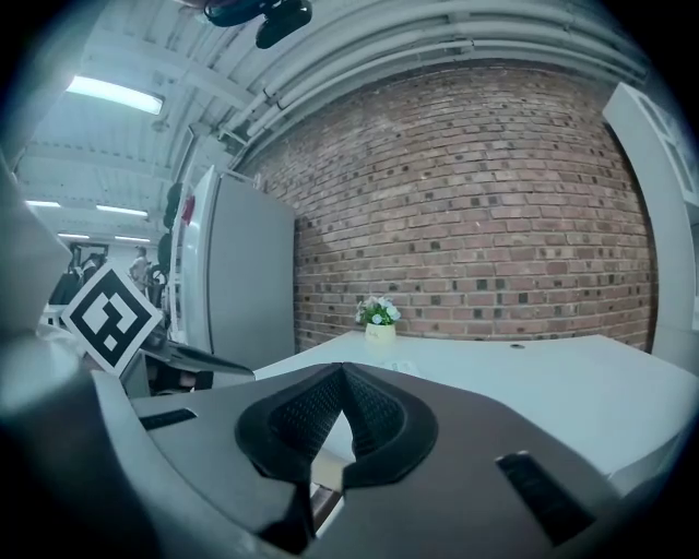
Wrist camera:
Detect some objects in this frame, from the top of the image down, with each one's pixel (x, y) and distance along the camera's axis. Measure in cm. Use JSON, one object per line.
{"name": "white cabinet", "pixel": [234, 296], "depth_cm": 64.2}
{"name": "potted white flower plant", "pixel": [379, 316], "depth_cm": 60.5}

